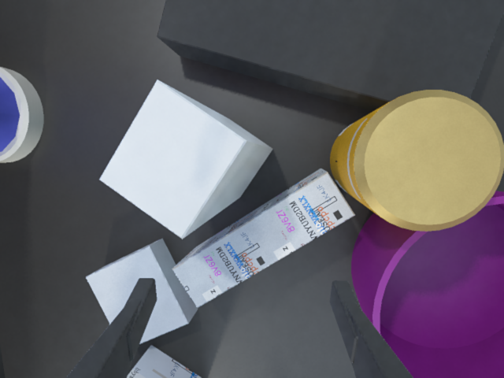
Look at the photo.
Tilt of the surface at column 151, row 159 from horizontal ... 0°
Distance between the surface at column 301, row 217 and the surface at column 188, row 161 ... 0.107 m
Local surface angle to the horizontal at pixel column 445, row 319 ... 0°
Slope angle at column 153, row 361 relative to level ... 90°
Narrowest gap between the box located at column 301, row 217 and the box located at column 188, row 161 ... 0.016 m
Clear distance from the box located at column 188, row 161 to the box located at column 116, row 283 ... 0.074 m
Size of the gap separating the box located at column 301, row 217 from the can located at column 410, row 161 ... 0.005 m
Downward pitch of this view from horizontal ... 80°
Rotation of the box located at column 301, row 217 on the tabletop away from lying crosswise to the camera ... 33°
